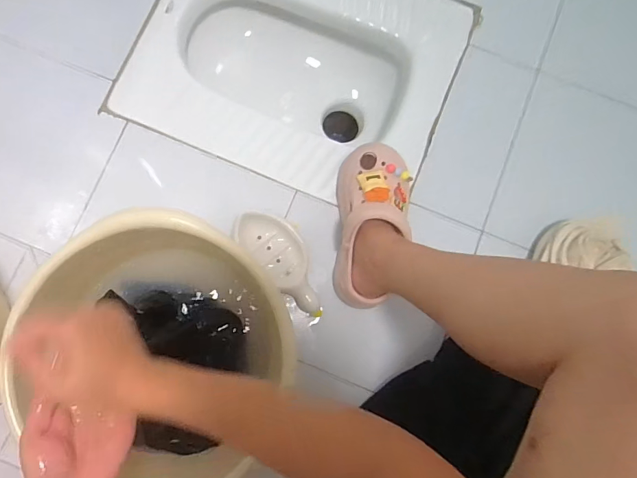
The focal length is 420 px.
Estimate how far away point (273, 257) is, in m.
0.63
